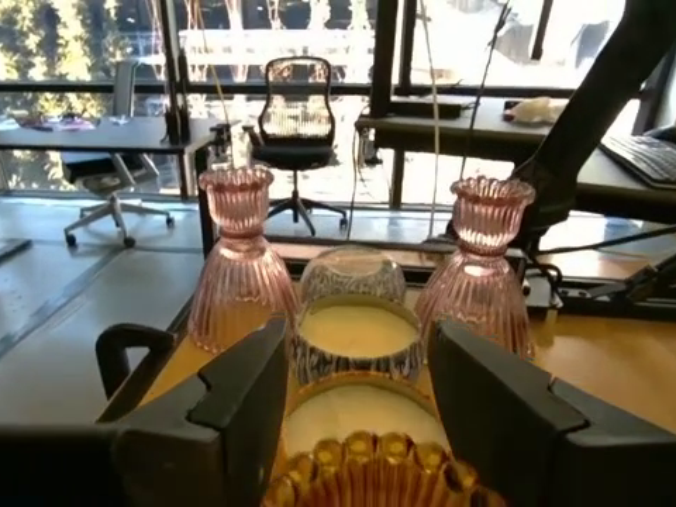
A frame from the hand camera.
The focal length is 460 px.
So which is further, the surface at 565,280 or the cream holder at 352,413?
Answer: surface at 565,280
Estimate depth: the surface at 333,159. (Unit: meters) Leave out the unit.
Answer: 2.858
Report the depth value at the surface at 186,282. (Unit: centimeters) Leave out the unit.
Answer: 237.2
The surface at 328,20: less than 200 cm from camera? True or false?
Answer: False.
